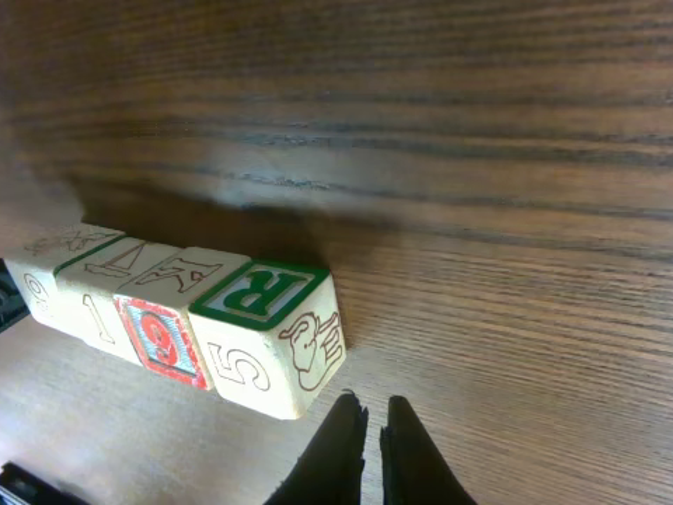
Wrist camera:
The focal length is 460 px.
Along the camera's viewing axis, the surface at (227, 289) is 0.129 meters out.
The estimated depth of the surface at (38, 133) from the camera is 0.177 meters.
Comparing how far the surface at (417, 202) and the surface at (582, 177) are from the camera, the nearer is the surface at (582, 177).
The distance of the surface at (417, 202) from the surface at (582, 177) is about 0.036 meters.
The image puts the surface at (621, 184) at a depth of 0.081 meters.
From the viewpoint of this photo, the surface at (659, 364) is 0.093 meters away.
